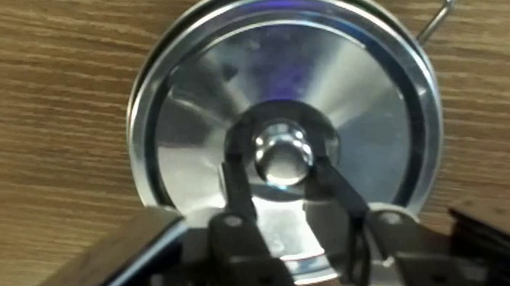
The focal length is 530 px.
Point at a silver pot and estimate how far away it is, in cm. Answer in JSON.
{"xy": [286, 40], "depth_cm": 16.5}
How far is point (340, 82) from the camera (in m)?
0.169
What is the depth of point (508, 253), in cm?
11.3
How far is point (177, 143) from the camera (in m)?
0.181
